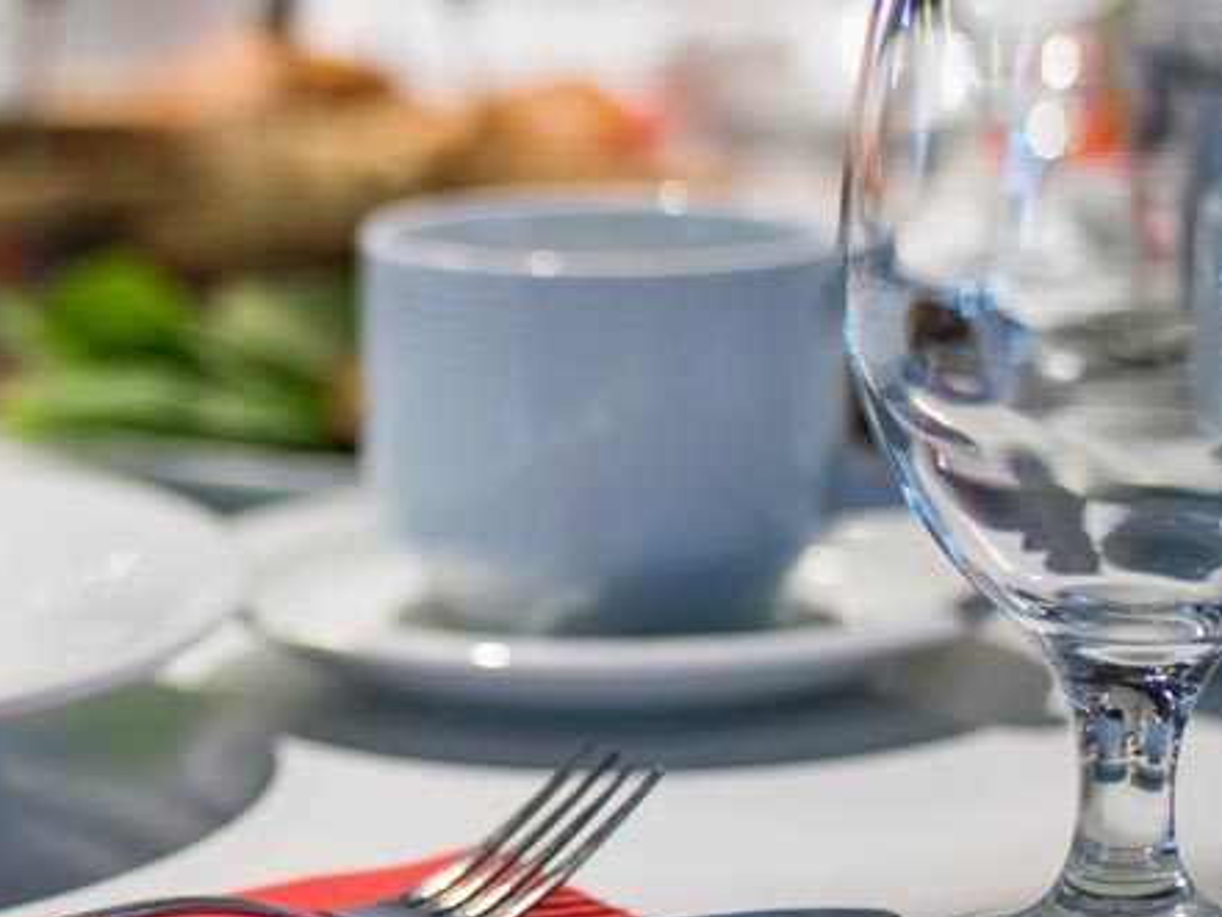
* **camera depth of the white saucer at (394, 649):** 0.813 m.
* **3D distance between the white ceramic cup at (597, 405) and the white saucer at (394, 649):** 0.066 m.
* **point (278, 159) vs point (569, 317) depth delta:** 0.360 m.
